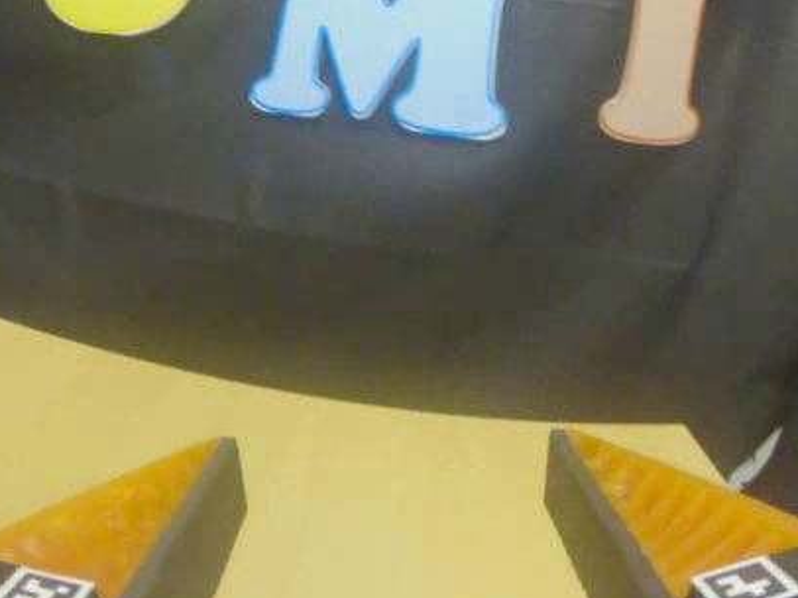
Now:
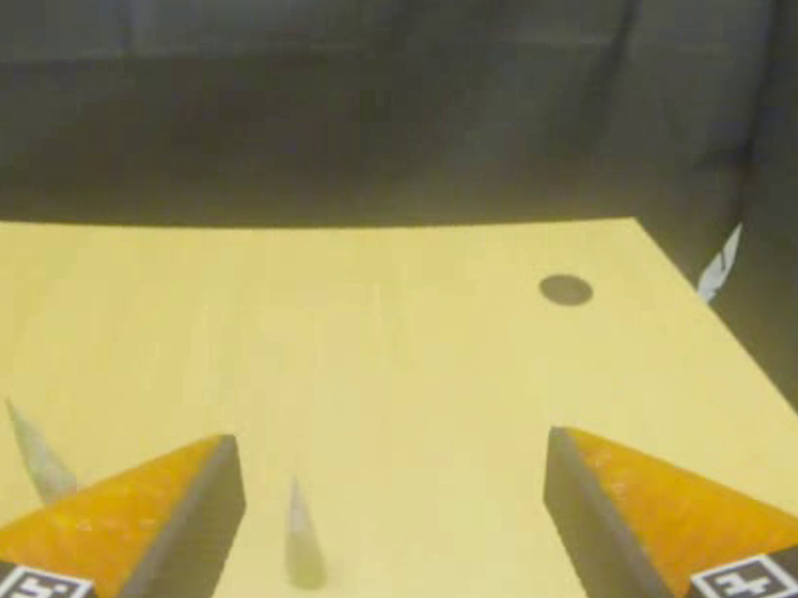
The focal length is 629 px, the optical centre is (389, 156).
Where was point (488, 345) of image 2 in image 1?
[539, 542]
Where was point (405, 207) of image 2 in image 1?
[471, 399]
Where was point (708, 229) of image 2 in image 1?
[749, 433]
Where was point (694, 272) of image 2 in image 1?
[729, 468]
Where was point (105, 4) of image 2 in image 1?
[224, 167]
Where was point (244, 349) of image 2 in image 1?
[319, 521]
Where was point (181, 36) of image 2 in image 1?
[293, 212]
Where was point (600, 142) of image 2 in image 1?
[662, 356]
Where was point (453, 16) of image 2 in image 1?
[548, 230]
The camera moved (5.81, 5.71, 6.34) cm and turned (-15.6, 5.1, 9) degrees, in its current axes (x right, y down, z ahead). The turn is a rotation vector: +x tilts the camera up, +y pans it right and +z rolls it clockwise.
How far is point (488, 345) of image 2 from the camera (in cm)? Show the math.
Same point in image 1: (539, 542)
Lens distortion: too large to triangulate
Estimated depth ~ 49.9 cm
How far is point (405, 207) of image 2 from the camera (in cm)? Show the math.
Same point in image 1: (471, 399)
Lens distortion: too large to triangulate
Estimated depth ~ 85.1 cm
